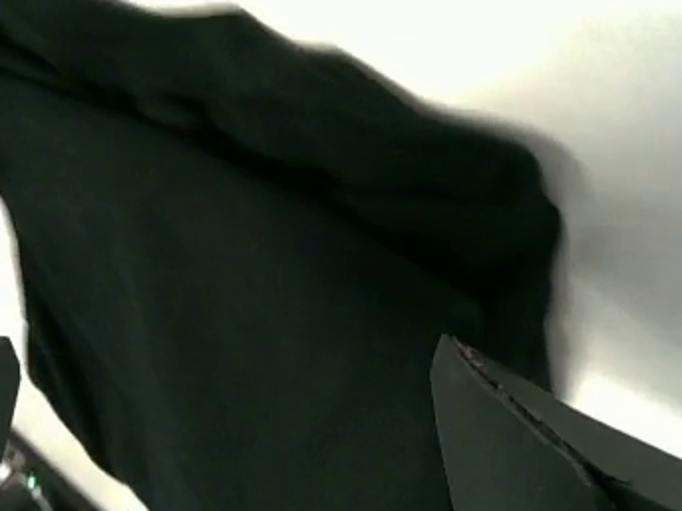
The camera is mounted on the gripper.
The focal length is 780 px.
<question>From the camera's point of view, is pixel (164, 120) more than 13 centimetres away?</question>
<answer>Yes.</answer>
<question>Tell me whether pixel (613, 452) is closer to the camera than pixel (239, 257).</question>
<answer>Yes.</answer>
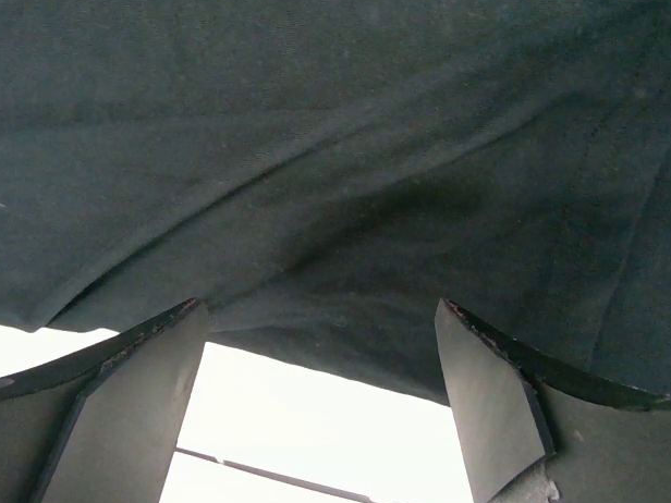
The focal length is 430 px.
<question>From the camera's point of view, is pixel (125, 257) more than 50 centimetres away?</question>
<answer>No.</answer>
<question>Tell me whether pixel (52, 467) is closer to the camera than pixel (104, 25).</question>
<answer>Yes.</answer>
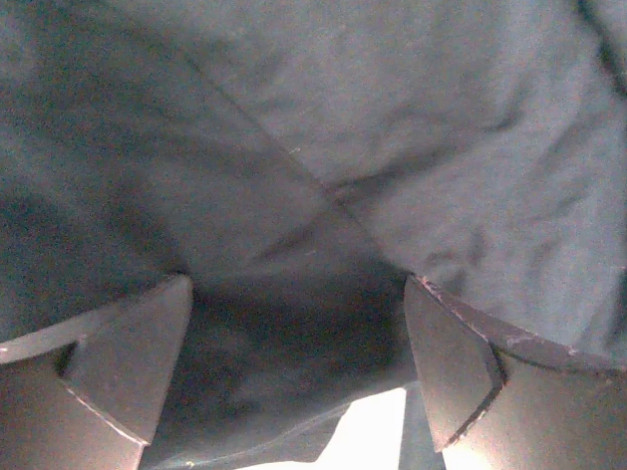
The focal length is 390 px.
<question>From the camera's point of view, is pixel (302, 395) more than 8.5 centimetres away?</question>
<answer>Yes.</answer>
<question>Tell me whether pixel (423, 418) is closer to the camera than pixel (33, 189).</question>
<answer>No.</answer>
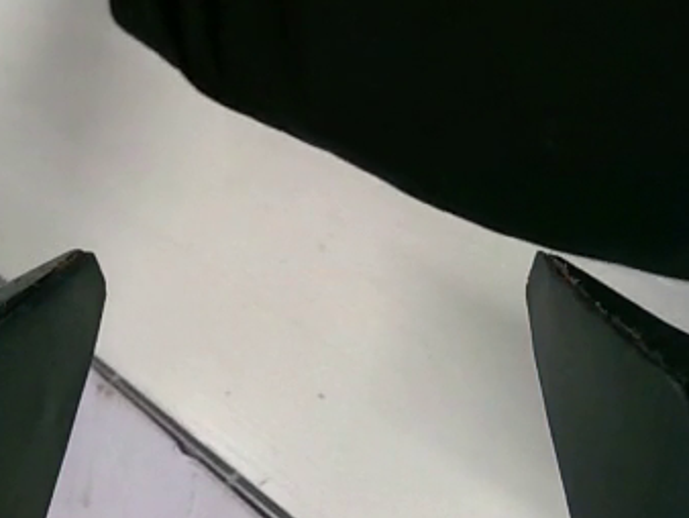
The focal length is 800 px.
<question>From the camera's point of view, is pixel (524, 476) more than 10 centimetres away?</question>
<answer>Yes.</answer>
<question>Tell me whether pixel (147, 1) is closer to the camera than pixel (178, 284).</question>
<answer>Yes.</answer>
